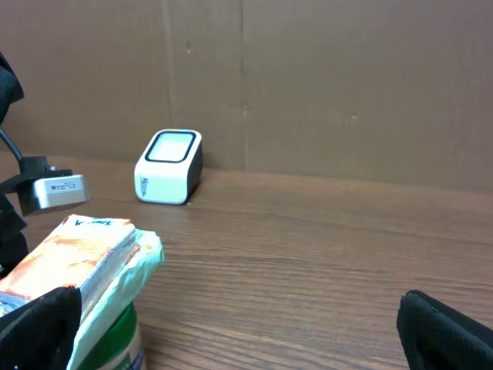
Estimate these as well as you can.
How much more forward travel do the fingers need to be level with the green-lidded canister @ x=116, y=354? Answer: Approximately 7.2 cm
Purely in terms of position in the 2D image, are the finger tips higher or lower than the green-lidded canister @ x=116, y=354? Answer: Higher
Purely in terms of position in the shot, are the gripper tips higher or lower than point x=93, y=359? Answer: Higher
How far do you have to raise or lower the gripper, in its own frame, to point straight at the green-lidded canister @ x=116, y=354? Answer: 11.3 cm down
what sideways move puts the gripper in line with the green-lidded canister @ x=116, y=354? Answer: 7.8 cm left
